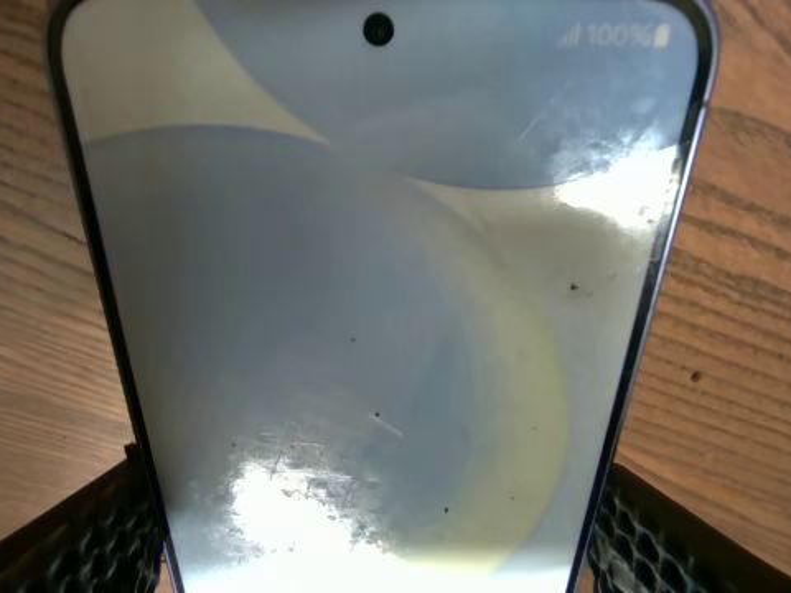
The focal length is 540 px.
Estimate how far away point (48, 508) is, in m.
0.214
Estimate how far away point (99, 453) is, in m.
0.194
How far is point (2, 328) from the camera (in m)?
0.154
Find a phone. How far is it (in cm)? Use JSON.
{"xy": [379, 173], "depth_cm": 6.4}
